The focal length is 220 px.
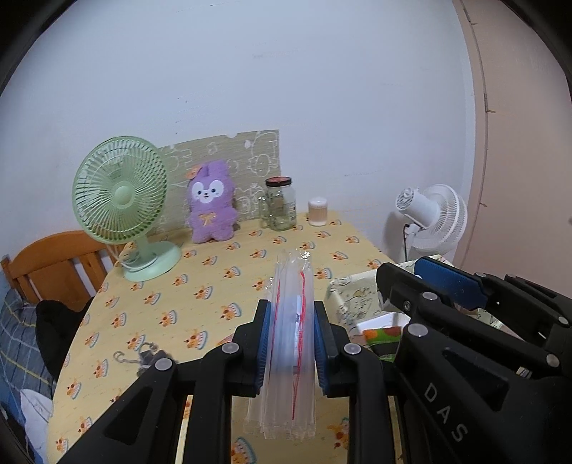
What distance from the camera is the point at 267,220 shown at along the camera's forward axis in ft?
2.03

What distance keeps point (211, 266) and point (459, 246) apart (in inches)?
51.79

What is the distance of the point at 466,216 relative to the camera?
0.57 m

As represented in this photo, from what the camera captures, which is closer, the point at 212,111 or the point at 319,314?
the point at 319,314

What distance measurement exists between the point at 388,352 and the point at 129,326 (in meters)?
0.42

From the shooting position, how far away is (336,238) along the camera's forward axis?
1.833 feet

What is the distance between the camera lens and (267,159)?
629 mm

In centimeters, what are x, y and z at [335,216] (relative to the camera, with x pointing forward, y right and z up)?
(68.9, 14.9, 10.7)

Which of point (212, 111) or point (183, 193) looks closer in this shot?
point (212, 111)

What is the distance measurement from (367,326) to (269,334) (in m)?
0.23

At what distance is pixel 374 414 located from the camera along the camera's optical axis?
44 millimetres

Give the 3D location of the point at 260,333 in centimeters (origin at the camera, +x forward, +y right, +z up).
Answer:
(8.8, -1.2, -3.5)

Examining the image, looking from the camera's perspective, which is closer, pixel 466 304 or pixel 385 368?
pixel 385 368

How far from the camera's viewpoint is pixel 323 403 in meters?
0.21

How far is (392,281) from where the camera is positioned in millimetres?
112

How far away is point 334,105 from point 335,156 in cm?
17.6

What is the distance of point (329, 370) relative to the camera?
0.07m
